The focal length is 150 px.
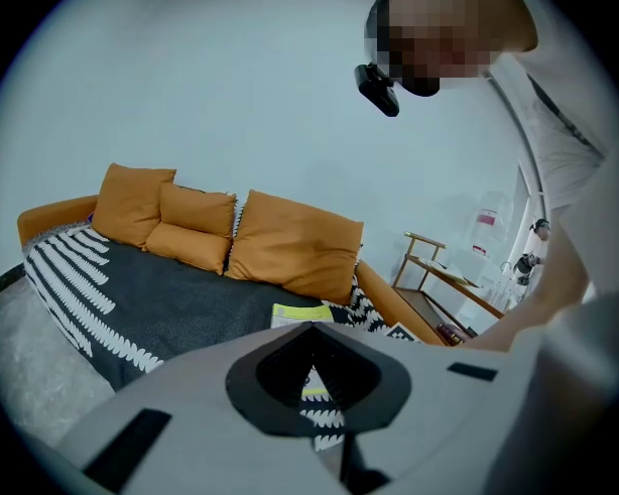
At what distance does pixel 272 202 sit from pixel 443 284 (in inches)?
52.69

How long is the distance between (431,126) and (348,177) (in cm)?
70.5

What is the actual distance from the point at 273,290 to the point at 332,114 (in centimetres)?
86.6

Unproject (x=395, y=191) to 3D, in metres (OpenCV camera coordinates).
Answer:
(0.492, -0.323, 0.776)

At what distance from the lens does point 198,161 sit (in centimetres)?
61.9

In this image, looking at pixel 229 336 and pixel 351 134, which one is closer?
pixel 229 336

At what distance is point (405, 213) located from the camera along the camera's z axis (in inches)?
32.53

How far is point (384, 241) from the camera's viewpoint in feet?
2.867

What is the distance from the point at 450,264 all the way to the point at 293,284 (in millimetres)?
1251

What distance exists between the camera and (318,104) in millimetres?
595

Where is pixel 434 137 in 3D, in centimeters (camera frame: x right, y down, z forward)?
(78.4, -69.6, 67.7)

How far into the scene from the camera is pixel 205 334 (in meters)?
0.294

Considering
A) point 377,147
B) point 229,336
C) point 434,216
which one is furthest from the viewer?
point 434,216

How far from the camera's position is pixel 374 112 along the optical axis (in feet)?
2.041

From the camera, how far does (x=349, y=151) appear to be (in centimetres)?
68.9

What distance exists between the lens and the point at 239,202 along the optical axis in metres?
0.683

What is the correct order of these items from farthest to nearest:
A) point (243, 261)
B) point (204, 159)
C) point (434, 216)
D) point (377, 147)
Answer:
point (434, 216)
point (377, 147)
point (204, 159)
point (243, 261)

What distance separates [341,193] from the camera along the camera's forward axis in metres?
0.756

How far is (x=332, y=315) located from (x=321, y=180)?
61.4cm

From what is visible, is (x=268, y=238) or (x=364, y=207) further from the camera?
(x=364, y=207)

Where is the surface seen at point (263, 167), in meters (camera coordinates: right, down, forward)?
(-0.223, -0.387, 0.677)

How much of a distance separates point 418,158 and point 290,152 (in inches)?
29.42
